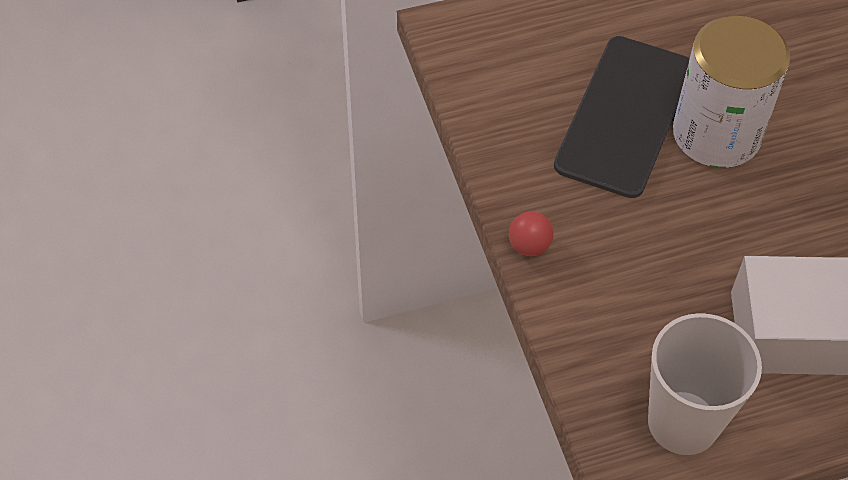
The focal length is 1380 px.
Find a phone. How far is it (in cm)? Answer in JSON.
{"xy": [623, 117], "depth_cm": 115.6}
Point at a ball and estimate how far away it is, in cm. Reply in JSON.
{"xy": [531, 233], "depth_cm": 106.3}
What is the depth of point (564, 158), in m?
1.132
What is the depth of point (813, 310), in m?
1.002
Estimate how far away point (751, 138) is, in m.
1.107
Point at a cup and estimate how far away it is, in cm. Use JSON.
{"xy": [700, 376], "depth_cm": 100.1}
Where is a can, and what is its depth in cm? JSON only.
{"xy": [730, 91], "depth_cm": 105.4}
